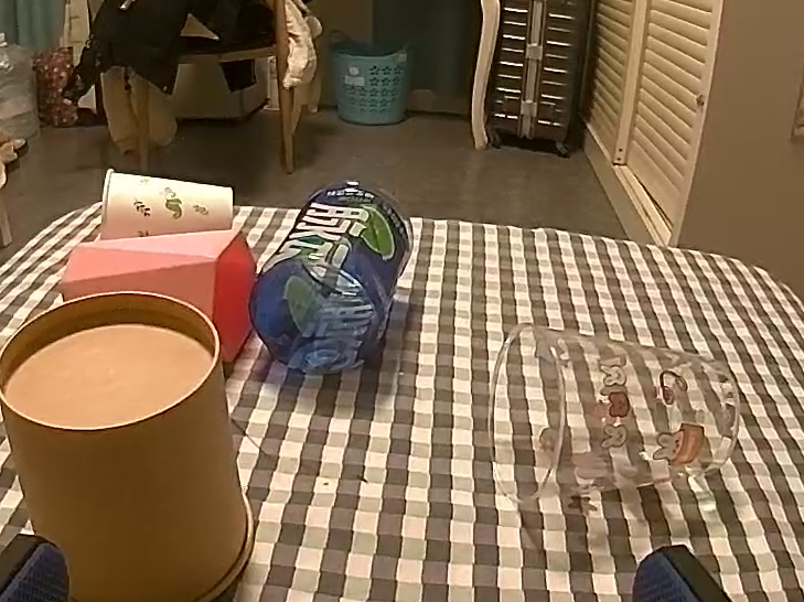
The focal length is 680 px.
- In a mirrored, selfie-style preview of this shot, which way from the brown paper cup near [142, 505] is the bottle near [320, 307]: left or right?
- Left.
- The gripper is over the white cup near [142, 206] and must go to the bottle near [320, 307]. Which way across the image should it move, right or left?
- Right.
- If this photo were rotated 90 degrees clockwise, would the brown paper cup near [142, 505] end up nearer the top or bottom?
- Top.
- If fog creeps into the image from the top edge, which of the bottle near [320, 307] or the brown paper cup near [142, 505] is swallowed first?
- The bottle.
